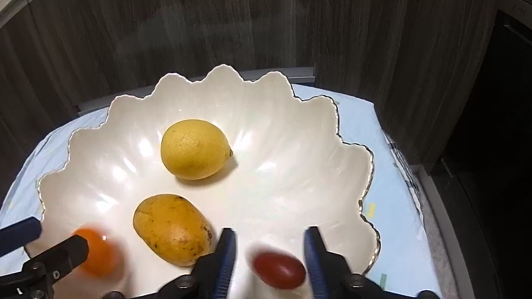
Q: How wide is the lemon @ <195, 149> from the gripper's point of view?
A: 6.0 cm
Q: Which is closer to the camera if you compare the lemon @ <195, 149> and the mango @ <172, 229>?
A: the mango
